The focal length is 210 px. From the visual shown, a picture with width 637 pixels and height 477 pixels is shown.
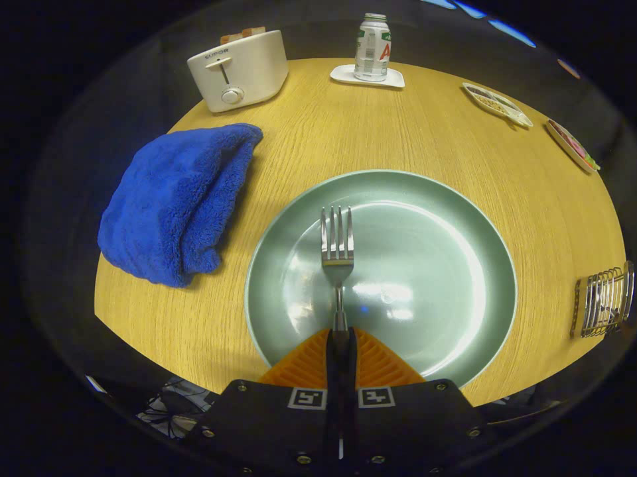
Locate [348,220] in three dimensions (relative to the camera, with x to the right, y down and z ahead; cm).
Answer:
(2.1, -1.5, 15.3)

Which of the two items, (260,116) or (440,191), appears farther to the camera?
(260,116)

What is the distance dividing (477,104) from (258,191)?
0.45 m

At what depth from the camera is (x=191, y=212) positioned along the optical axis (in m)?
0.14

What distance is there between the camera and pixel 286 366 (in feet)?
0.29

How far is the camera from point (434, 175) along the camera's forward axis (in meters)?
0.18

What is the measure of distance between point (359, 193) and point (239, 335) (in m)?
0.16

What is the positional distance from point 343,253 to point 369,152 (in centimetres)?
12.9

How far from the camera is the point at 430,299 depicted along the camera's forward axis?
0.444ft

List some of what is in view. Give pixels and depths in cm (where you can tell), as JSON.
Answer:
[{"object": "green plate", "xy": [471, 224], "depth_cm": 13.7}, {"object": "table", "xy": [417, 132], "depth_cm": 20.8}, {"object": "can", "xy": [373, 48]}, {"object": "fork", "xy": [338, 246], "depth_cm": 14.7}]

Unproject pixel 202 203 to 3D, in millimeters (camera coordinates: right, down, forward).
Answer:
(-89, -31, 143)

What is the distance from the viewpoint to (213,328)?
5.71 inches

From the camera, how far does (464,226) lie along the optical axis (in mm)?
141

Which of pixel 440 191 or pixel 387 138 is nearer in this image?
pixel 440 191

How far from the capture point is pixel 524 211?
0.511ft

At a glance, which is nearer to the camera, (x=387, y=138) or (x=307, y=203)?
(x=307, y=203)

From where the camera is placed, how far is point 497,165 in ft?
0.60

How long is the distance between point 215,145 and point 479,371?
0.28m
